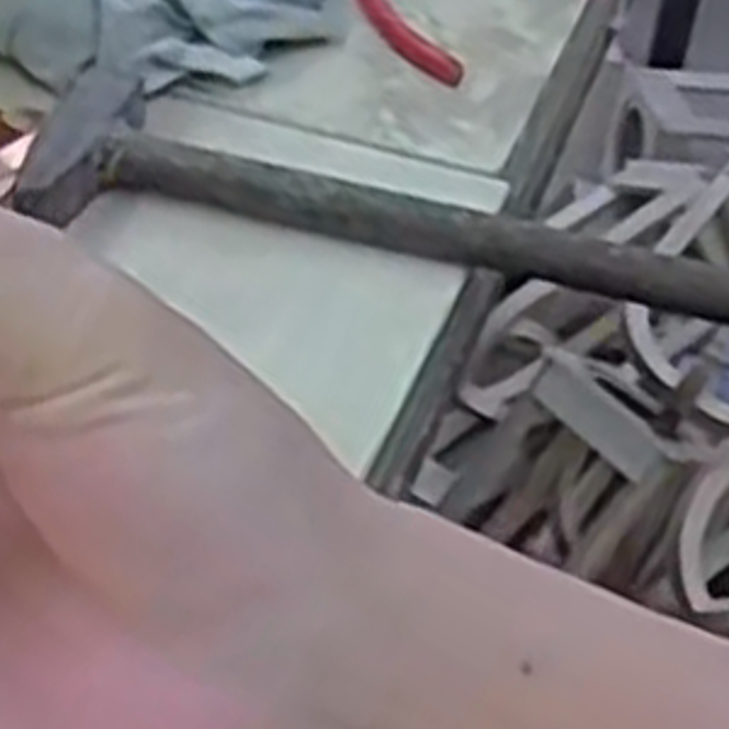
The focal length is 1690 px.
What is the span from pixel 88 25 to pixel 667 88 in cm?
104.7

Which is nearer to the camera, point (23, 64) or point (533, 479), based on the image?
point (23, 64)

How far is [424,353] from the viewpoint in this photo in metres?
0.594

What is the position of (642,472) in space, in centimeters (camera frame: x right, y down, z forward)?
(19.3, 7.4, 122.0)

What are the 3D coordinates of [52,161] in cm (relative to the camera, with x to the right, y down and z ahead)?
(-11.4, -7.4, 61.0)

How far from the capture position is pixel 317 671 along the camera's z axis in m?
0.241

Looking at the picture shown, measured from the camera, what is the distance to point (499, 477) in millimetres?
1399

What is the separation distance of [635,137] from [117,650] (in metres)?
1.475

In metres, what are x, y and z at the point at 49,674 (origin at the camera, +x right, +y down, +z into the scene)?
(-0.044, 0.043, 0.239)

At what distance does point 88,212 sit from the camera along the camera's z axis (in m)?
0.633

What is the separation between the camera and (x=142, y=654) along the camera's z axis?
237mm

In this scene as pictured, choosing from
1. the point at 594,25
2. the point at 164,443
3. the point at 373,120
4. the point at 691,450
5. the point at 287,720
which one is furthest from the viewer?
the point at 691,450

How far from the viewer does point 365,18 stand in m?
0.729

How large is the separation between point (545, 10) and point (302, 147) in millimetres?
147

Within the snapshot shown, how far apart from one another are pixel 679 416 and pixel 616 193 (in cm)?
28.8

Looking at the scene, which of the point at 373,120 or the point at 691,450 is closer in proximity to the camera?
the point at 373,120

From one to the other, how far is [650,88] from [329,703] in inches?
57.20

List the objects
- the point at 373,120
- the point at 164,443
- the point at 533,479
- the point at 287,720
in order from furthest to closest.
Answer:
1. the point at 533,479
2. the point at 373,120
3. the point at 287,720
4. the point at 164,443

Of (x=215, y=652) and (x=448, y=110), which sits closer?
(x=215, y=652)

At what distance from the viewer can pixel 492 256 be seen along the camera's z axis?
24.01 inches

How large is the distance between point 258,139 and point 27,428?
0.458 metres

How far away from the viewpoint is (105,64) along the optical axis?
0.670m

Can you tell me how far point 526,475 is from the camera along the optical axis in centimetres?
139.8
